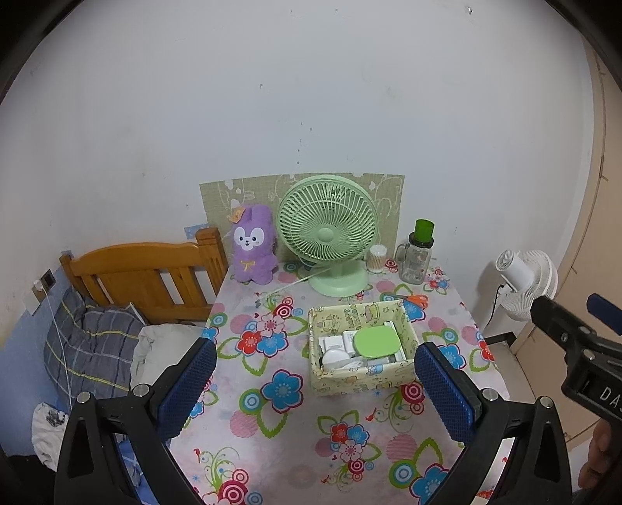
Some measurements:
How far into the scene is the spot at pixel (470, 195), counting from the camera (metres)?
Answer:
0.64 metres
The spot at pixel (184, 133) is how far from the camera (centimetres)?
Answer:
51 centimetres
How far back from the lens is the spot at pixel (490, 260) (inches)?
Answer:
31 inches
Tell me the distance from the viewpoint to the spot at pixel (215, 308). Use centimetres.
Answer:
61 centimetres
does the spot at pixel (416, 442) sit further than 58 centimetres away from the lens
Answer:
no
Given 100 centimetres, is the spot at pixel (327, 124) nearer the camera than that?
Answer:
yes
